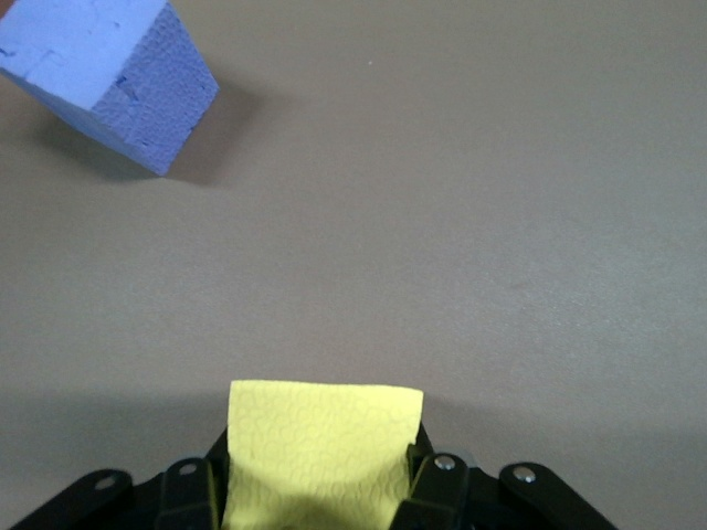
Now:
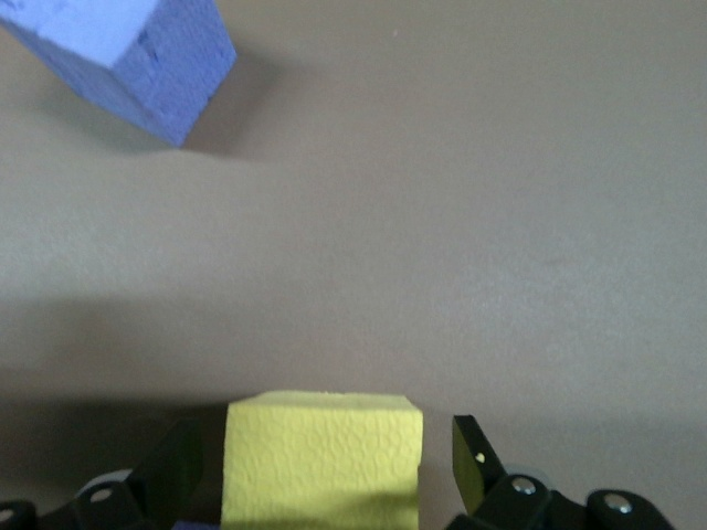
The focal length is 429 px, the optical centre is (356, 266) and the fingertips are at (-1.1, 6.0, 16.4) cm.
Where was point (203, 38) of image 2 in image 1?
[183, 75]
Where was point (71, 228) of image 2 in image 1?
[62, 252]
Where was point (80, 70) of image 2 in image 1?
[67, 109]
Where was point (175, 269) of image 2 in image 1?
[157, 291]
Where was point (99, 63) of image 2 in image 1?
[80, 106]
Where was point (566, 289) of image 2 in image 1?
[531, 313]
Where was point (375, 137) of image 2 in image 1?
[349, 164]
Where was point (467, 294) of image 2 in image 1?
[434, 316]
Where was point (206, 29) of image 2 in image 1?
[185, 67]
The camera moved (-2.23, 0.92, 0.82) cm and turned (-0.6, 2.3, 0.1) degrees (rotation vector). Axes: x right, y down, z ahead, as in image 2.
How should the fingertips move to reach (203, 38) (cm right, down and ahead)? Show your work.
Match in image 1: (183, 75)
Lens distortion: small
With the camera's turn undone = (183, 75) rotated by (0.6, -2.3, -0.1) degrees = (161, 67)
Parallax in x = 161 - 203 = -42 px
Pixels from centre = 161 - 356 = -195 px
Depth = (focal length × move right - pixels from centre × move ahead) / parallax = (429 × (-2.23) - (-195) × 0.82) / (-42) = (-956.67 - (-159.9)) / (-42) = -796.77 / (-42) = 19.0 cm
Right of the camera = (x - centre x) × depth / focal length = (203 - 356) × 19.0 / 429 = -6.8 cm
Down from the camera = (y - centre y) × depth / focal length = (38 - 266) × 19.0 / 429 = -10.1 cm
From the fingertips = (right, down, depth) - fingertips = (-6.8, -10.1, 19.0) - (-1.1, 6.0, 16.4) = (-5.7, -16.1, 2.6) cm
Would the fingertips close on that exact spot? no
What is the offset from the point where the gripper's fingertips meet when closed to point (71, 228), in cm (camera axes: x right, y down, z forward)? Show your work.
Match in image 1: (62, 252)
Lens distortion: small
With the camera's turn undone = (62, 252) rotated by (0.6, -2.3, -0.1) degrees = (36, 248)
Parallax in x = 36 - 71 = -35 px
Pixels from centre = 36 - 356 = -320 px
Depth = (focal length × move right - pixels from centre × move ahead) / parallax = (429 × (-2.23) - (-320) × 0.82) / (-35) = (-956.67 - (-262.4)) / (-35) = -694.27 / (-35) = 19.8 cm
Right of the camera ≈ -13.3 cm
Down from the camera ≈ -1.8 cm
From the fingertips = (right, down, depth) - fingertips = (-13.3, -1.8, 19.8) - (-1.1, 6.0, 16.4) = (-12.2, -7.8, 3.4) cm
Would the fingertips close on that exact spot? no
